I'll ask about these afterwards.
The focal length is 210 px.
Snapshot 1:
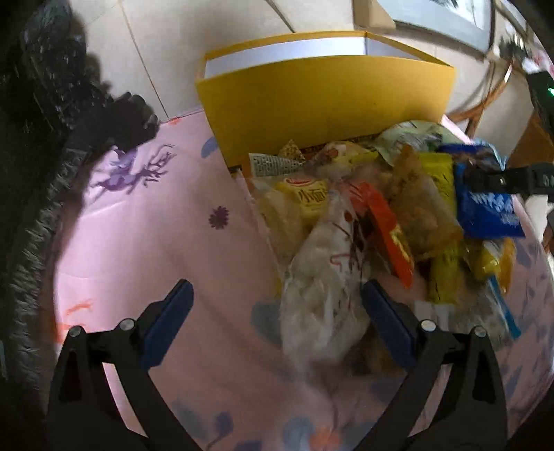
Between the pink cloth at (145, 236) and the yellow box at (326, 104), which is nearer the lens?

The yellow box

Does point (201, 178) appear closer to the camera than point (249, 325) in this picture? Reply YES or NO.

NO

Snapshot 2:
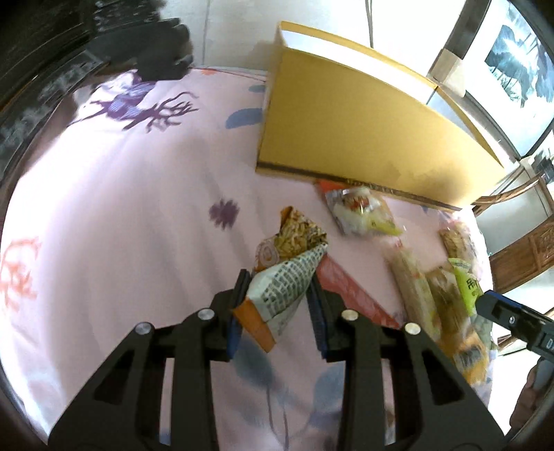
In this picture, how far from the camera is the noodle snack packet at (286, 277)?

0.081 m

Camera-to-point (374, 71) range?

0.268 m

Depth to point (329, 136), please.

0.156 m

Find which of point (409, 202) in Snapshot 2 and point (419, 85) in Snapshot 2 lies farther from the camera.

Point (419, 85) in Snapshot 2

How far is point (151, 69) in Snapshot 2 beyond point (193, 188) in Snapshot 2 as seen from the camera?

0.074 m

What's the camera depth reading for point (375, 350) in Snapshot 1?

0.107 m

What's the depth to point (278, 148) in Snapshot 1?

0.216 m

